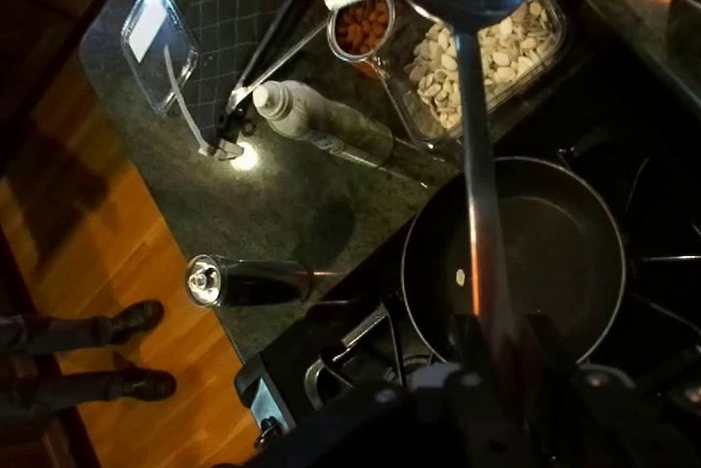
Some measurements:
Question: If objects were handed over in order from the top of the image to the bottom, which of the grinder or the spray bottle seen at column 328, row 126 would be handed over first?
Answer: the spray bottle

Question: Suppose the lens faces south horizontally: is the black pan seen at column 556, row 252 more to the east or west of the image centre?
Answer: west

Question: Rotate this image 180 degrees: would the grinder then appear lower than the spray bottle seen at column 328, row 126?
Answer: no

